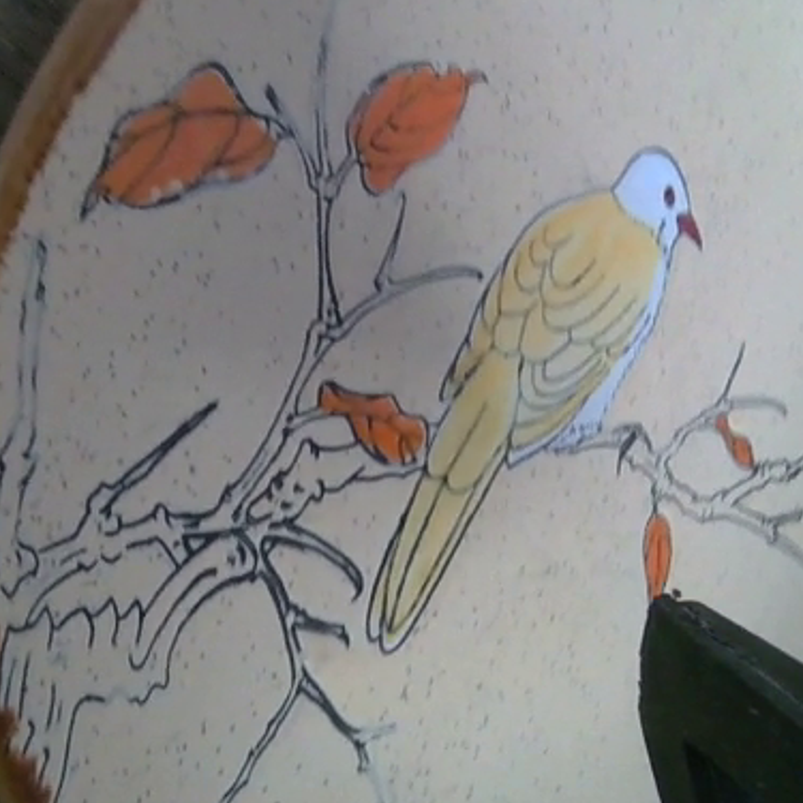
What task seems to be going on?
coloring in a line drawing
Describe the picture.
A dark gripper part reaches in at the lower right over a speckled cream surface showing a yellow and white bird with a red beak perched among outlined branches with orange leaves.
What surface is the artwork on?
a cream, speckled surface
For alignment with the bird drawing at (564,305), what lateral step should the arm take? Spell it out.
right by forty-two millimetres
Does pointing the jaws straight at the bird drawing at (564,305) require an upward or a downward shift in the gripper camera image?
up
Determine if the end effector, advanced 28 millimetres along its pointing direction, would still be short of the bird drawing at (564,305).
yep
